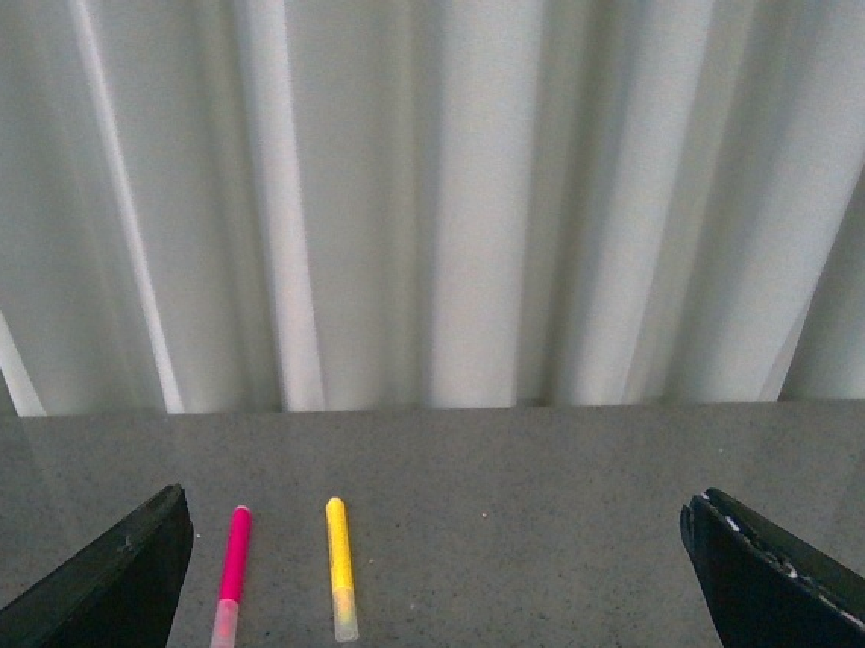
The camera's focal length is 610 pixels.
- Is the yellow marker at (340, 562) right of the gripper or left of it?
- Left
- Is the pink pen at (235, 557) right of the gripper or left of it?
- Left
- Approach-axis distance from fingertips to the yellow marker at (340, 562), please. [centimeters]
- 24.9cm
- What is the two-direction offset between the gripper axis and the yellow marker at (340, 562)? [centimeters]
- Left 3.9cm; down 28.6cm
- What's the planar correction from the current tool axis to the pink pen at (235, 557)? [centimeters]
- Left 11.9cm; down 28.6cm
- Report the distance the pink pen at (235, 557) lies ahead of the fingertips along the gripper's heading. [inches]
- 10.0in
